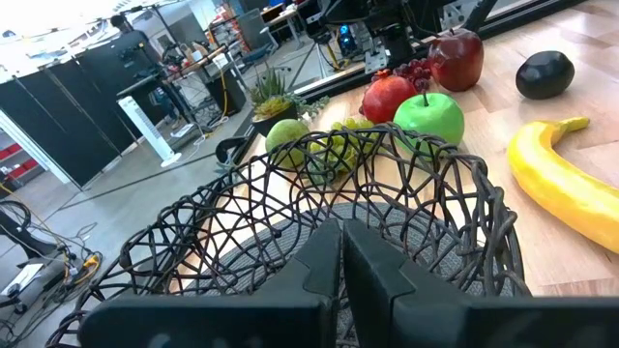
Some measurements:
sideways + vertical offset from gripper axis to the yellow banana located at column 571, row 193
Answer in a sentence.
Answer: The gripper should go 165 mm right and 27 mm down.
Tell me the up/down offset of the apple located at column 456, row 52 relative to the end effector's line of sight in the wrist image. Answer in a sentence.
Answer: Nudge it 69 mm up.
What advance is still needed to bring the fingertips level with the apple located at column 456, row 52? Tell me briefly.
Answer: 319 mm along the approach axis.
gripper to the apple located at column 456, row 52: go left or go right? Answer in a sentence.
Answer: I'm going with right.
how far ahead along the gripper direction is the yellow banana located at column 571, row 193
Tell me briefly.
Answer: Something like 98 mm.
